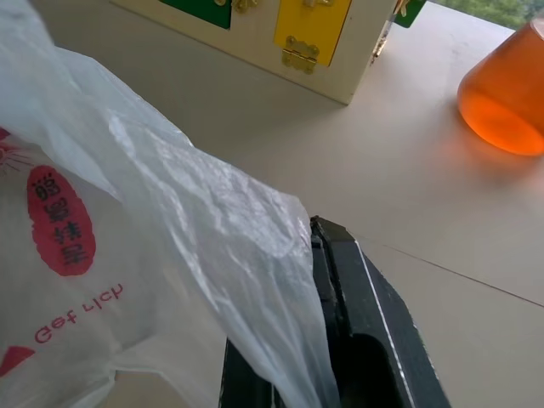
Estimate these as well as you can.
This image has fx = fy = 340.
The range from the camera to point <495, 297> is 191 mm.
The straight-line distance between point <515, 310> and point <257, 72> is 231 mm.
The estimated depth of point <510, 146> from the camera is 252 mm.
